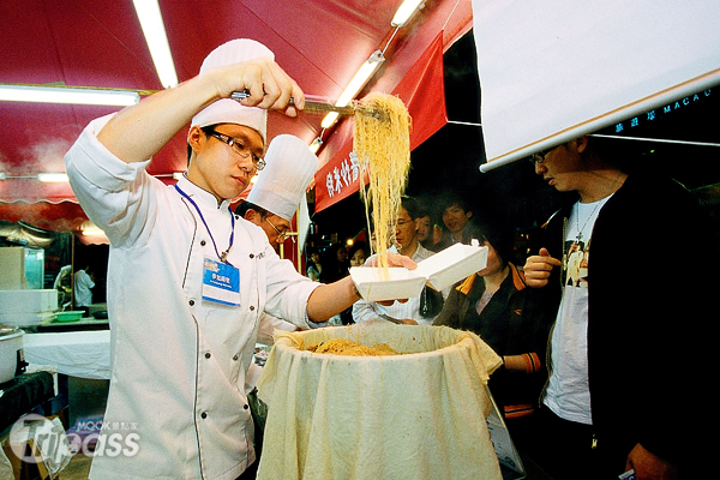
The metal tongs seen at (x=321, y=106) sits 103.3cm from the camera.
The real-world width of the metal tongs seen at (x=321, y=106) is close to 3.4cm.
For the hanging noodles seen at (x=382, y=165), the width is 12.9cm.
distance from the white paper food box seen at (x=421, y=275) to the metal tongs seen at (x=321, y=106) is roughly 45.4cm
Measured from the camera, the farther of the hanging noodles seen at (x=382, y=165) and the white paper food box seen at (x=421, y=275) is the hanging noodles.
